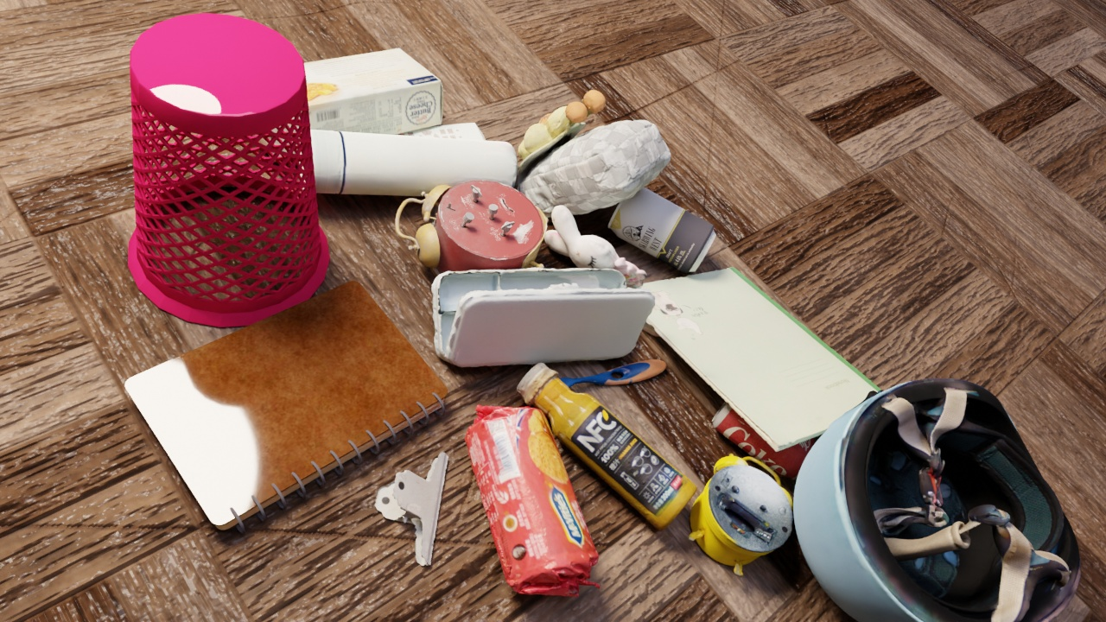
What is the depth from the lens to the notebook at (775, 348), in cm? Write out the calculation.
Opposite edges: (652, 281), (816, 436)
Real span across the line of sight ~ 23.8 cm
Span in pixels = sqrt((816 - 652)**2 + (436 - 281)**2) = 226 px
Focal length ~ 790 px
Distance = focal length * real span / span in pixels = 790 * 23.8 / 226 = 83.2 cm
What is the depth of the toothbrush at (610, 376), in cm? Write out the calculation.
Opposite edges: (567, 386), (666, 366)
Real span across the line of sight ~ 10.3 cm
Span in pixels = sqrt((666 - 567)**2 + (386 - 366)**2) = 101 px
Distance = focal length * real span / span in pixels = 790 * 10.3 / 101 = 80.6 cm
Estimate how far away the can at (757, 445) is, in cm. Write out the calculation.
Opposite edges: (712, 422), (804, 459)
Real span across the line of sight ~ 9.9 cm
Span in pixels = sqrt((804 - 712)**2 + (459 - 422)**2) = 99 px
Distance = focal length * real span / span in pixels = 790 * 9.9 / 99 = 79.0 cm
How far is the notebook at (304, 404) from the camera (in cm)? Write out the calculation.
Opposite edges: (170, 461), (398, 329)
Real span across the line of sight ~ 23.1 cm
Span in pixels = sqrt((398 - 170)**2 + (461 - 329)**2) = 263 px
Distance = focal length * real span / span in pixels = 790 * 23.1 / 263 = 69.4 cm
